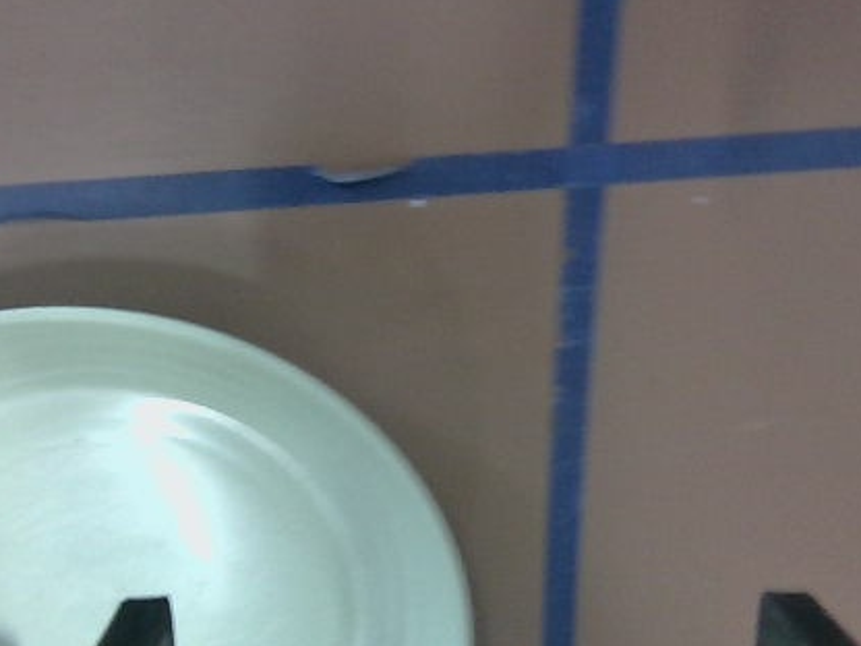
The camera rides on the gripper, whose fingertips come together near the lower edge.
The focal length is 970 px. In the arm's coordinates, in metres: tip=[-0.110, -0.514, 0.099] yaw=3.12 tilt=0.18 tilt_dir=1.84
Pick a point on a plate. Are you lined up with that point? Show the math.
Plate: pixel (1, 473)
Spot straight below the gripper: (424, 394)
Gap right in the picture ≈ -0.109 m
Gap up in the picture ≈ -0.014 m
Picture right, in the arm's axes = (cos(yaw), sin(yaw)) = (cos(3.12), sin(3.12)) = (-1.000, 0.022)
Picture up, in the arm's axes = (-sin(yaw), cos(yaw)) = (-0.022, -1.000)
Move = gap right × picture right + gap up × picture up = -0.109 × (-1.000, 0.022) + (-0.014) × (-0.022, -1.000) = (0.109, 0.012) m
New position = tip + move = (-0.110, -0.514) + (0.109, 0.012) = (-0.001, -0.502) m
Distance to move = √(0.109² + 0.012²) = 0.110 m
Lined up (within 0.02 m)? 0.110 ≥ 0.02, so no
